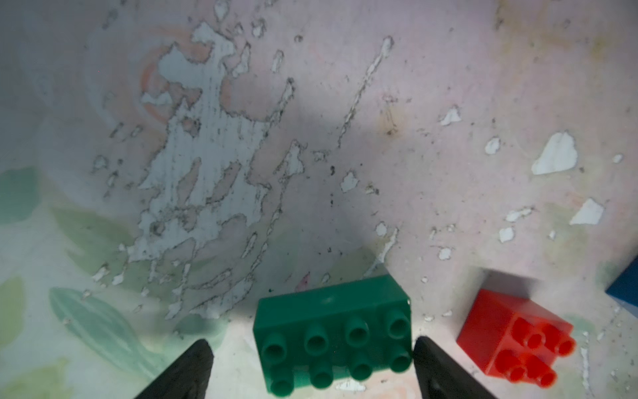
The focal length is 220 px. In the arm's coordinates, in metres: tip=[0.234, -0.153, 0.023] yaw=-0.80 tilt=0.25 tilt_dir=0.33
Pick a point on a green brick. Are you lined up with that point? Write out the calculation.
Green brick: pixel (333, 328)
Going straight down, the gripper lands at: (312, 340)
Gap right in the picture ≈ 0.007 m
Gap up in the picture ≈ 0.011 m
Picture right, in the arm's axes = (cos(yaw), sin(yaw)) = (cos(-0.80), sin(-0.80)) = (0.697, -0.717)
Picture up, in the arm's axes = (-sin(yaw), cos(yaw)) = (0.717, 0.697)
Move = gap right × picture right + gap up × picture up = 0.007 × (0.697, -0.717) + 0.011 × (0.717, 0.697) = (0.013, 0.003) m
Goal = tip + move = (0.234, -0.153) + (0.013, 0.003) = (0.247, -0.150) m
Length of the move = √(0.013² + 0.003²) = 0.013 m
Lined up (within 0.02 m)? 0.013 < 0.02, so yes
